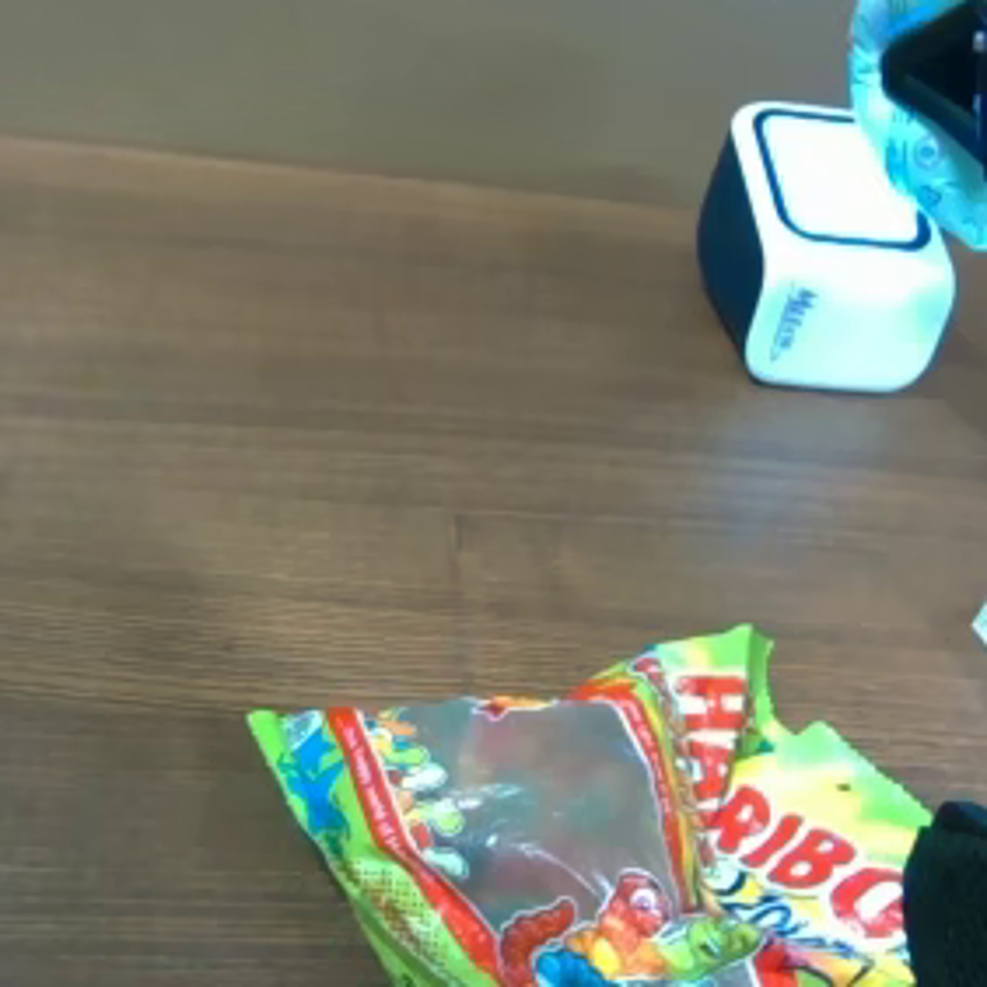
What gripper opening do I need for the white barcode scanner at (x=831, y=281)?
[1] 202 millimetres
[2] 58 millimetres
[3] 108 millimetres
[3]
